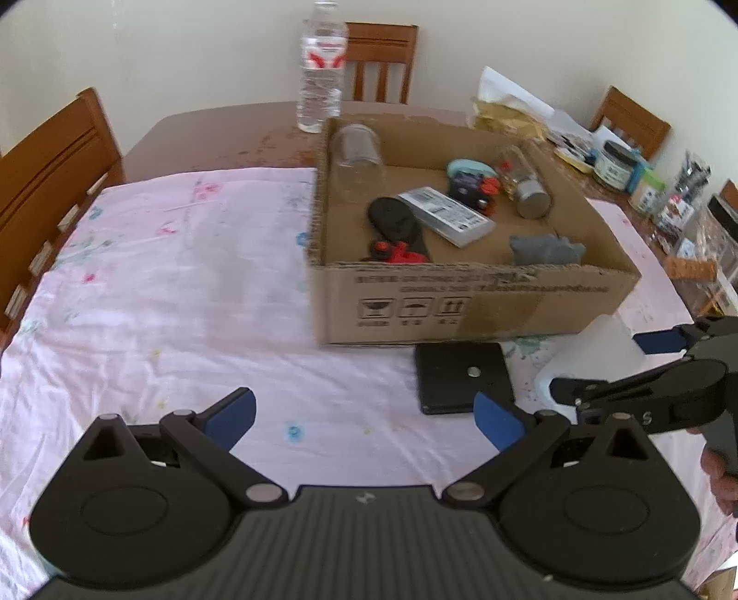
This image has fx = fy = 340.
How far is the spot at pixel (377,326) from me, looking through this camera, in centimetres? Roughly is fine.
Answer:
22 cm
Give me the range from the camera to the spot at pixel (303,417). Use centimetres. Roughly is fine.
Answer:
20 cm
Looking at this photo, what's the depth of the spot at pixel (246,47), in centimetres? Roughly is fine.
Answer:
91 cm
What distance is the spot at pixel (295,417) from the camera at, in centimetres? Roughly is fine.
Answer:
20 cm
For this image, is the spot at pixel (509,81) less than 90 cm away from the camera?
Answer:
yes
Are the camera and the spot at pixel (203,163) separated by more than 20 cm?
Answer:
yes
